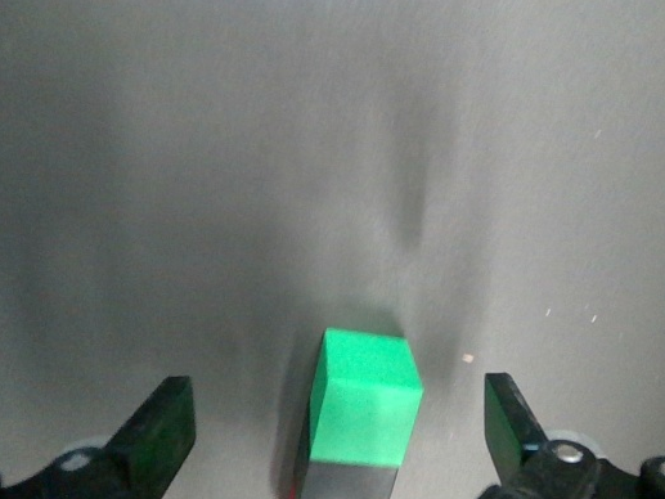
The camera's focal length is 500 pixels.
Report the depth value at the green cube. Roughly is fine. 17 cm, roughly.
